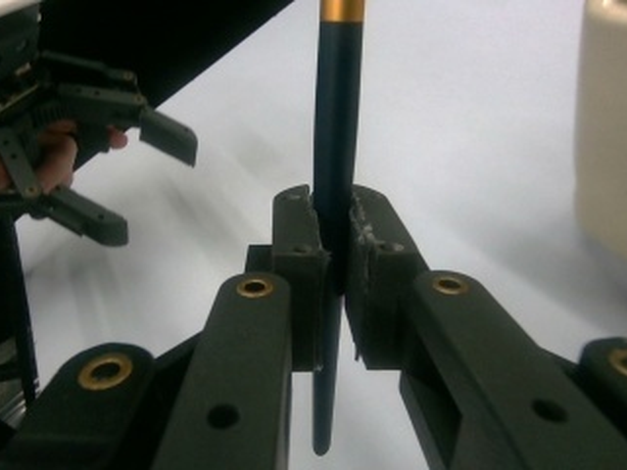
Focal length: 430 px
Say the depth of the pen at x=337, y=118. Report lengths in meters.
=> 0.09m
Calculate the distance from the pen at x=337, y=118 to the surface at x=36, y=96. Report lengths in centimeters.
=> 21cm
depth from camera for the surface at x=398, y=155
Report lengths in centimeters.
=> 27cm
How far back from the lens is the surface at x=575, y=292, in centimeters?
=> 18cm
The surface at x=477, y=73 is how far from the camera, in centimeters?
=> 29cm
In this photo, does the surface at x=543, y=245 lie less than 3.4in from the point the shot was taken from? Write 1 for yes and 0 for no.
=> 0
